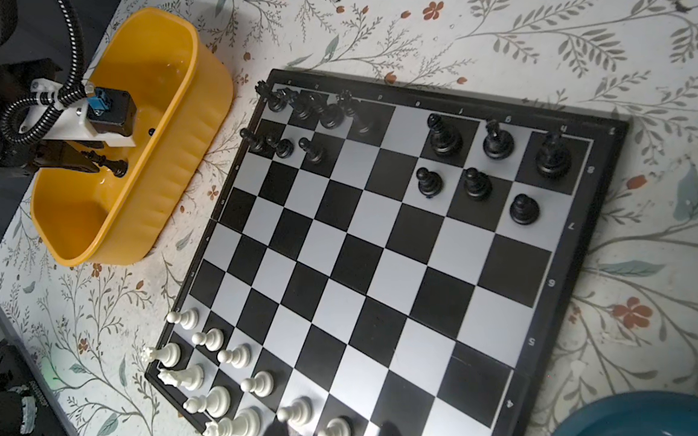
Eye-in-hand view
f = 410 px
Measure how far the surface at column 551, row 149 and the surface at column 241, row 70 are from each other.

12.4 inches.

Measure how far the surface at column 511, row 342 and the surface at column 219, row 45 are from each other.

15.9 inches.

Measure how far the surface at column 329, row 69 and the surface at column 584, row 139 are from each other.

8.4 inches.

